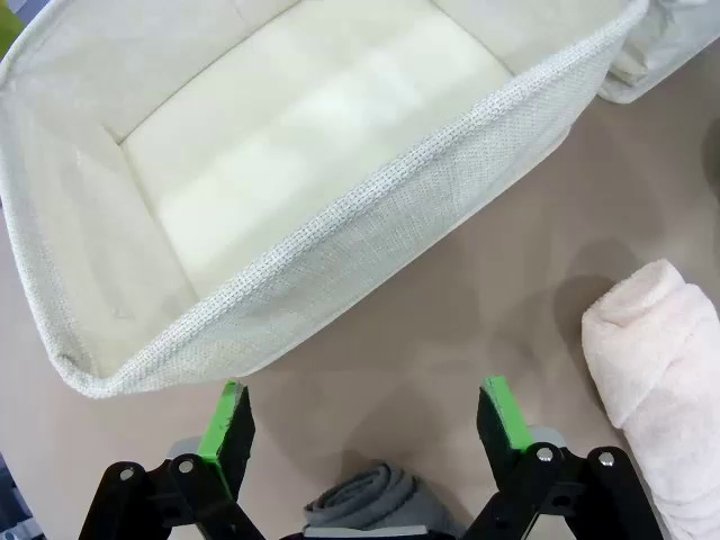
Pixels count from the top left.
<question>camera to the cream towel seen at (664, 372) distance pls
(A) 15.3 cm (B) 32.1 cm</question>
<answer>(A)</answer>
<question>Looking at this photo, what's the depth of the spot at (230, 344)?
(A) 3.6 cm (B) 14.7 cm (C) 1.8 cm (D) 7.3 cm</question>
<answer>(B)</answer>
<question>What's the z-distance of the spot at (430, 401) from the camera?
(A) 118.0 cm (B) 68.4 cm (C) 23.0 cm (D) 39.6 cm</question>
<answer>(C)</answer>
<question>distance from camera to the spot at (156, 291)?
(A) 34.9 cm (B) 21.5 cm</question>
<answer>(B)</answer>
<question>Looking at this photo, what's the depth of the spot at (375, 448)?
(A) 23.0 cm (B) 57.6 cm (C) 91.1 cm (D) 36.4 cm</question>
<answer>(A)</answer>
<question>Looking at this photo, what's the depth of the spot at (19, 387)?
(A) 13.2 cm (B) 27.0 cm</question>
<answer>(B)</answer>
